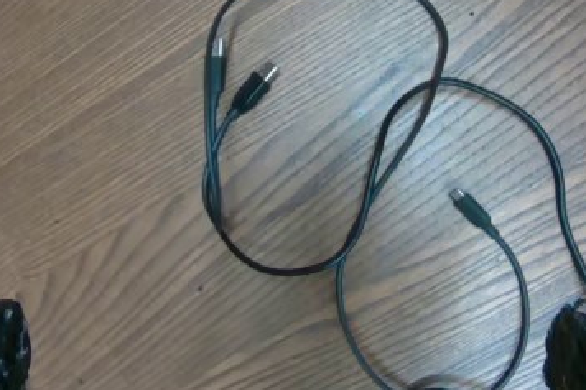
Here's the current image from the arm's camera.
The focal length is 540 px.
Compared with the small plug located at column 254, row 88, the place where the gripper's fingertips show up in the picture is lower.
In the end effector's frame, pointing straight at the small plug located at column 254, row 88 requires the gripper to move down.
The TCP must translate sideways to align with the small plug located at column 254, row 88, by 2.8cm to the left.
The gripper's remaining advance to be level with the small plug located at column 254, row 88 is 28.4cm.
